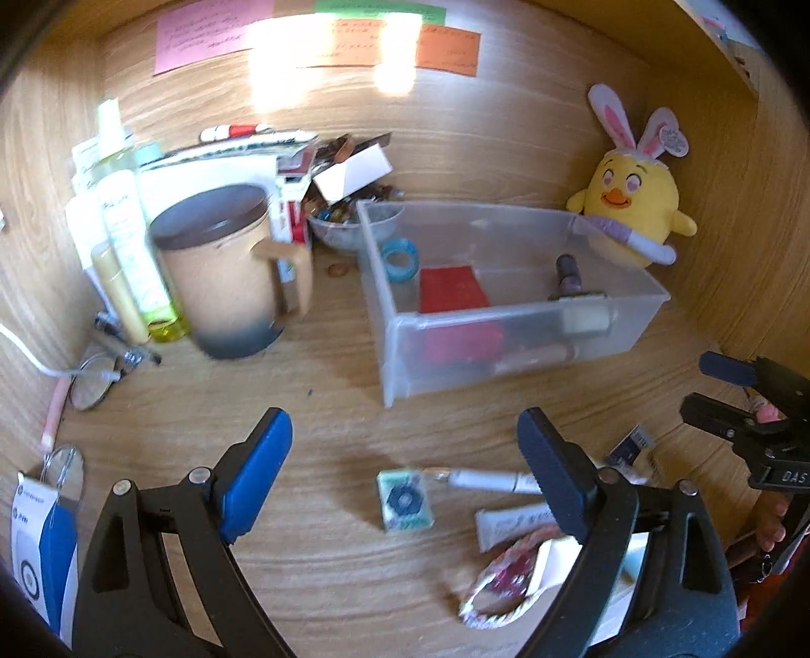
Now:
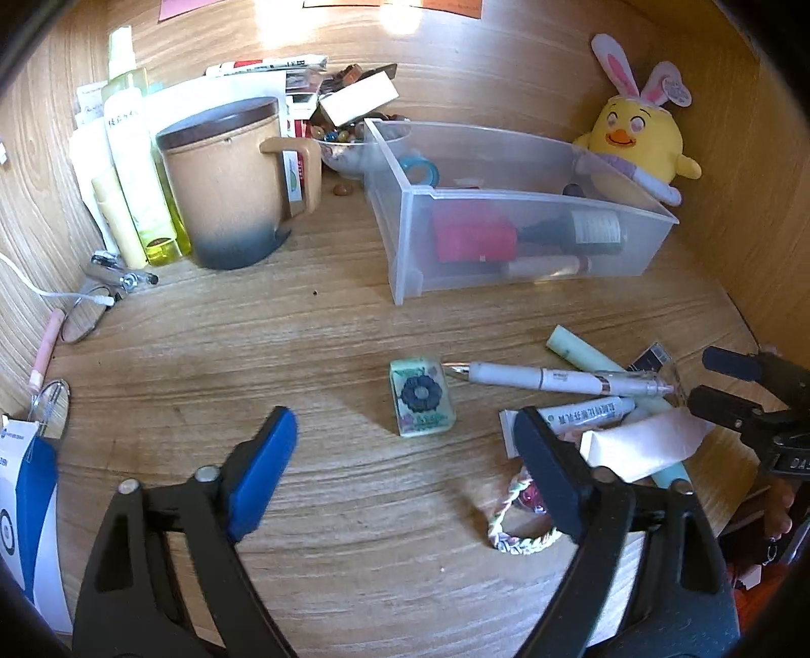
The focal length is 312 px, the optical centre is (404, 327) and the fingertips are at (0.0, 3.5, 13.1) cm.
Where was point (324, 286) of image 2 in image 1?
[318, 384]
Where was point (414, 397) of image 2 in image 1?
[398, 504]
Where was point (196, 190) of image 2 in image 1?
[192, 290]
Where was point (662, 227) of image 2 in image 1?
[652, 306]
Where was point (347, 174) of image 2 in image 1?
[342, 251]
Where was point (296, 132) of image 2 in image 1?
[289, 215]
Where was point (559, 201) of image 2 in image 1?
[543, 310]
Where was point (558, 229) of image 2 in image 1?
[546, 323]
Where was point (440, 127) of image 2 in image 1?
[432, 206]
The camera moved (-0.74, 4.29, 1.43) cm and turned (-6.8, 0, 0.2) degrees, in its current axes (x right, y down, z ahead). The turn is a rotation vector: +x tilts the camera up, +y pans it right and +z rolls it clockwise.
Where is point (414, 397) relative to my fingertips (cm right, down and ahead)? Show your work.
Same point in image 1: (398, 504)
Lens distortion: too large to triangulate
Estimated depth ≈ 13.9 cm
Right of the camera = (x − centre x) × depth / focal length = (414 − 404) × 13.9 / 312 = 0.4 cm
Down from the camera = (y − centre y) × depth / focal length = (397 − 327) × 13.9 / 312 = 3.1 cm
Offset = (right, down, depth) − fingertips = (0.4, 3.1, 13.9) − (0.0, 3.5, 13.1) = (0.4, -0.4, 0.8) cm
Would the fingertips close on that exact spot? maybe
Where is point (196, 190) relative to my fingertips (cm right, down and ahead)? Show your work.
Same point in image 1: (192, 290)
Lens distortion: too large to triangulate
Estimated depth ≈ 14.7 cm
Right of the camera ≈ -12.9 cm
Down from the camera ≈ -8.5 cm
Offset = (right, down, depth) − fingertips = (-12.9, -8.5, 14.7) − (0.0, 3.5, 13.1) = (-12.9, -12.0, 1.6) cm
Would the fingertips close on that exact spot? no
